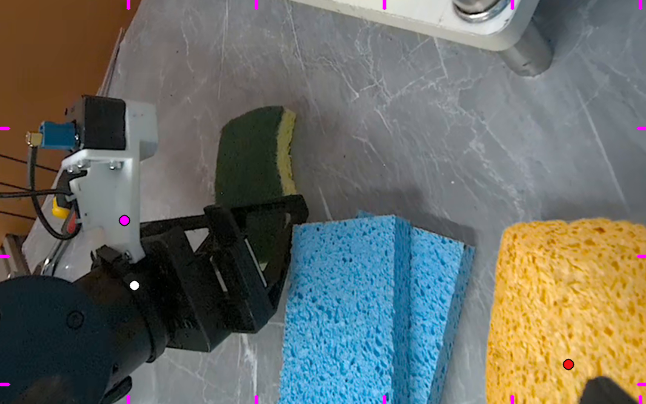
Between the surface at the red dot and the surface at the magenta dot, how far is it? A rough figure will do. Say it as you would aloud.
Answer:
Twenty-three centimetres
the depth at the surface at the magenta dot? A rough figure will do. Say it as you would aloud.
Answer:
Twenty-nine centimetres
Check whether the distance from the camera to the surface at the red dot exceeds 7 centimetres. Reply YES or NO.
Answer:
YES
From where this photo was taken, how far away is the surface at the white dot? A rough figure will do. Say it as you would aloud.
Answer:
Twenty-eight centimetres
